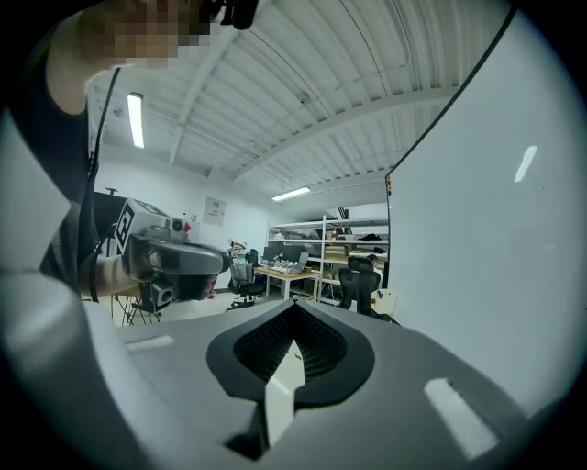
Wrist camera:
Query: Estimate the camera's range to pixel [215, 302].
A. 2.4 ft
B. 7.6 ft
C. 13.5 ft
D. 4.2 ft
Result: B.
Query: Estimate the camera's range to pixel [187, 163].
A. 4.3 ft
B. 8.1 ft
Result: B.
Query: Estimate the camera's range to pixel [386, 225].
A. 26.4 ft
B. 15.1 ft
C. 4.9 ft
D. 8.6 ft
Result: D.
Query: Estimate the camera's range to pixel [365, 280].
A. 3.0 ft
B. 4.6 ft
C. 1.3 ft
D. 2.0 ft
Result: B.
Query: Estimate the camera's range to pixel [393, 273].
A. 2.3 ft
B. 1.3 ft
Result: A.
Query: Estimate the camera's range to pixel [264, 154].
A. 3.3 ft
B. 11.4 ft
C. 7.6 ft
D. 5.0 ft
Result: C.
Query: Find the depth of pixel [225, 218].
A. 16.2 ft
B. 9.9 ft
Result: B.
